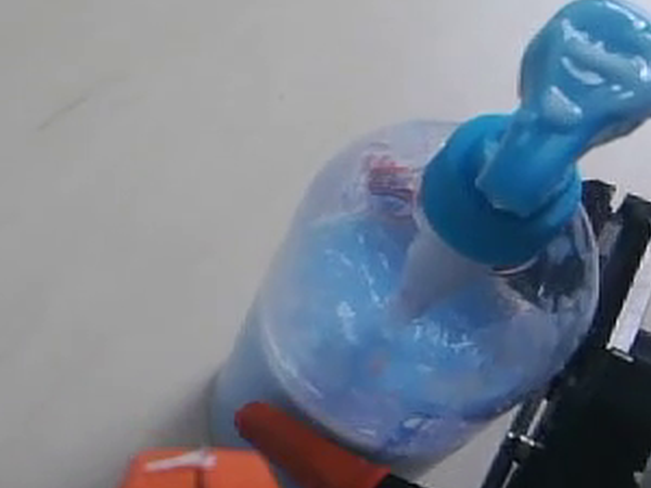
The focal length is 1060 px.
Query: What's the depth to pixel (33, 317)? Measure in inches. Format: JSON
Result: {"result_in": 18}
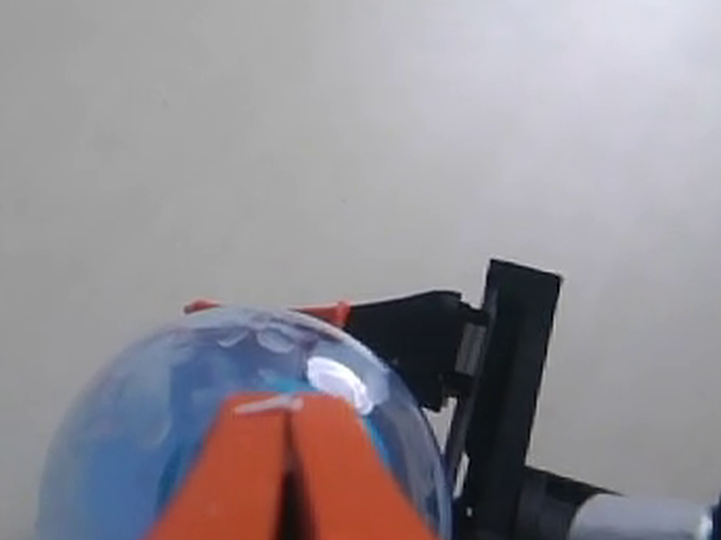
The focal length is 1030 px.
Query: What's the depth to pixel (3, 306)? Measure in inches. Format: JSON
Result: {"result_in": 15}
